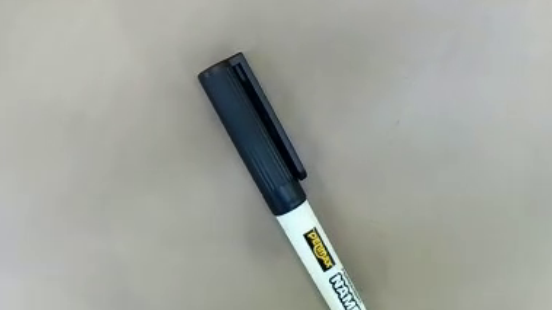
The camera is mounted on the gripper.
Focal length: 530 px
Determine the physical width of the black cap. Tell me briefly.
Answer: The true width of the black cap is 15 mm.
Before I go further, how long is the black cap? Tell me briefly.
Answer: Physically, the black cap is about 51 mm in length.
